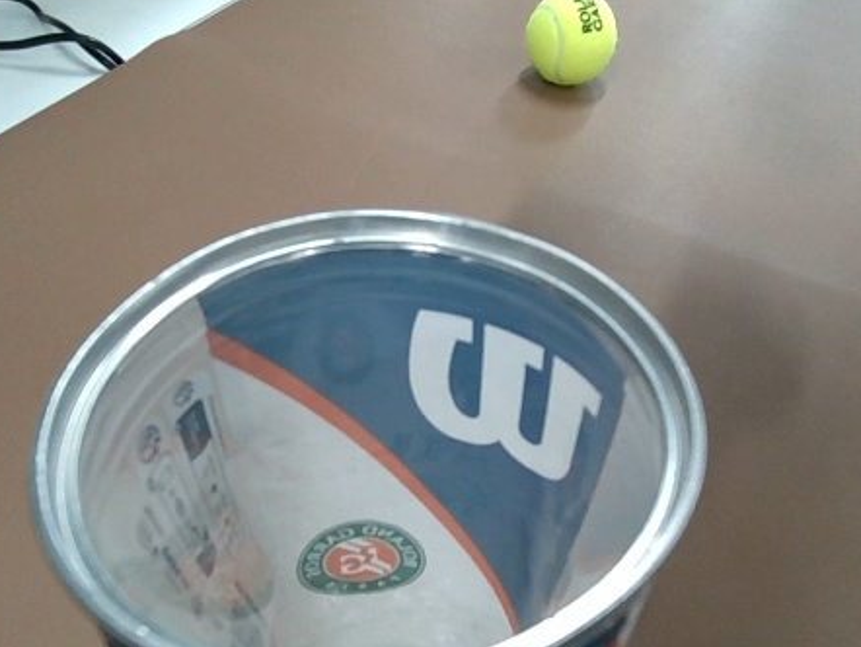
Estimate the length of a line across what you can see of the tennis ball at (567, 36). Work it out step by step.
Real size ≈ 6.6 cm
Edges: (526, 36), (616, 36)
Size in pixels = 616 − 526 = 90 px
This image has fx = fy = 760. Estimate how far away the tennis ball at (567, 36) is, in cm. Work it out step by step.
Distance = focal length × real size ÷ size in pixels = 760 × 6.6 ÷ 90 = 55.7 cm
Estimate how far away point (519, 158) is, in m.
0.51
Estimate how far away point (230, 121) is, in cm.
51.1
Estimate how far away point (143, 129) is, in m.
0.50
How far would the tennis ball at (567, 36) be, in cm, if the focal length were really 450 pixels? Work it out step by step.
Distance = focal length × real size ÷ size in pixels = 450 × 6.6 ÷ 90 = 33.0 cm
